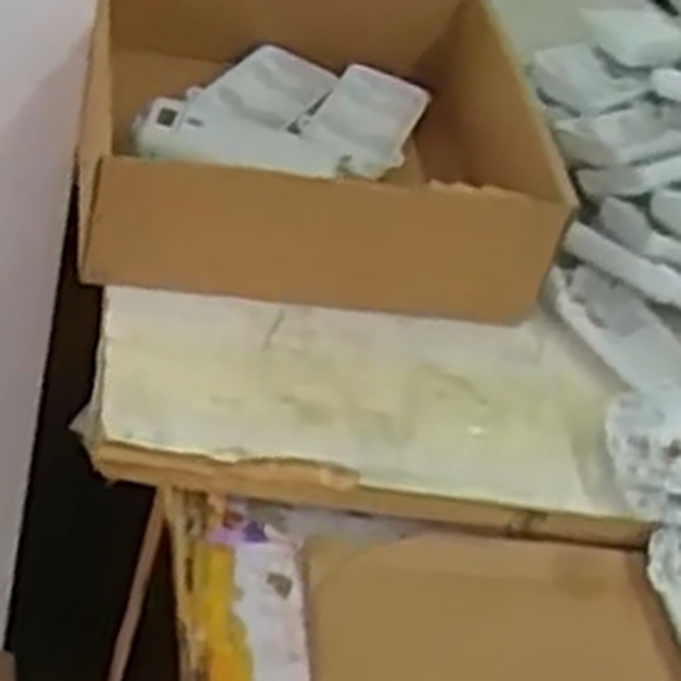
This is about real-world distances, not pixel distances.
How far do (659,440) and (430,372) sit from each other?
9.6 centimetres

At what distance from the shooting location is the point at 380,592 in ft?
1.804

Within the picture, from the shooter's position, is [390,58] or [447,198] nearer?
[447,198]

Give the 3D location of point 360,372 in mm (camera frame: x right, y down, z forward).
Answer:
(8, 13, 602)

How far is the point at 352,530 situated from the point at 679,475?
12.9 centimetres

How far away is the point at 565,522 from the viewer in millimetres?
578

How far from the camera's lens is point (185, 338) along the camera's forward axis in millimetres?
585

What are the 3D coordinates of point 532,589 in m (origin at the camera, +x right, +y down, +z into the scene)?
(0.073, 0.096, 0.567)

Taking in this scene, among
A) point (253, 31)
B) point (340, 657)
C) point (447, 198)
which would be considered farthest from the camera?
point (253, 31)

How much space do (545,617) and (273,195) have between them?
7.64 inches

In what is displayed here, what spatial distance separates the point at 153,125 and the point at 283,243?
0.313 ft

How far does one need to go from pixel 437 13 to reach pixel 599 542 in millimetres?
283

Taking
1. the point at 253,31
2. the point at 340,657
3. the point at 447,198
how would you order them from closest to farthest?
the point at 340,657
the point at 447,198
the point at 253,31

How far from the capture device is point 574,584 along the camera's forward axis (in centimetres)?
57.8

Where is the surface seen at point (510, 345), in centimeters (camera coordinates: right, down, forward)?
(7.4, 0.2, 63.8)

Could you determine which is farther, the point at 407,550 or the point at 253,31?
the point at 253,31

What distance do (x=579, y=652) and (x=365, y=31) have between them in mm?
333

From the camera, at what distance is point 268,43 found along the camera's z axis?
72.3 cm

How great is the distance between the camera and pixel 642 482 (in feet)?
1.903

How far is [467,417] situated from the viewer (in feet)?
1.968

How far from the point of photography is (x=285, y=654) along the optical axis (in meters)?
0.523

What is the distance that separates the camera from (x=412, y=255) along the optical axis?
598mm

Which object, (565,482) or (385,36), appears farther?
(385,36)
